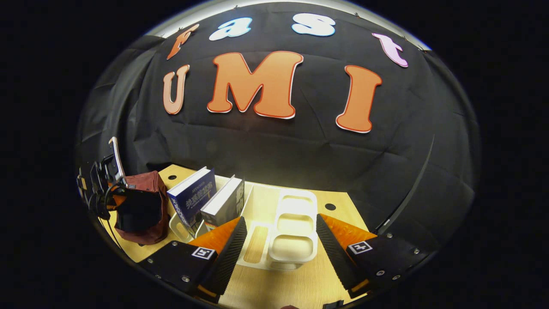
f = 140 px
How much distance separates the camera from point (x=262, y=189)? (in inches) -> around 15.5 in
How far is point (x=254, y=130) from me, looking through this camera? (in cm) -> around 52.9 cm
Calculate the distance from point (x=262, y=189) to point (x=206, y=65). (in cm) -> around 62.1 cm
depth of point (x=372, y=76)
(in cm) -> around 35.1 cm
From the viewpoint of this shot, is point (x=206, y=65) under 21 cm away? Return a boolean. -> false
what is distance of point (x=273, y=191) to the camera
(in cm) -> around 39.0 cm
